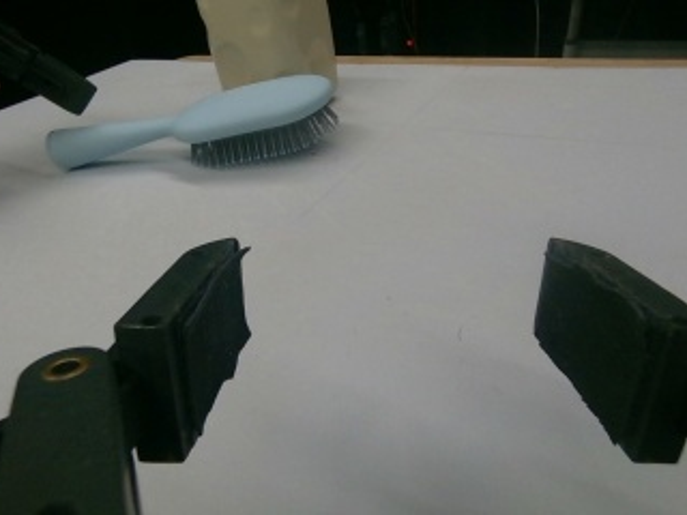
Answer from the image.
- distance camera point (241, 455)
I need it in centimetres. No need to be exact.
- Depth: 15 centimetres.
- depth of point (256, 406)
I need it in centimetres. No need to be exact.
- 16 centimetres, roughly.
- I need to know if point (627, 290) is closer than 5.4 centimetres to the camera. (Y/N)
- N
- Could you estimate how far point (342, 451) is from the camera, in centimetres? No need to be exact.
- It's about 15 centimetres away.
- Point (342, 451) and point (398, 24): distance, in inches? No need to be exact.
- About 73 inches apart.
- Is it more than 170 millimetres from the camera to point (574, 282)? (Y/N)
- N
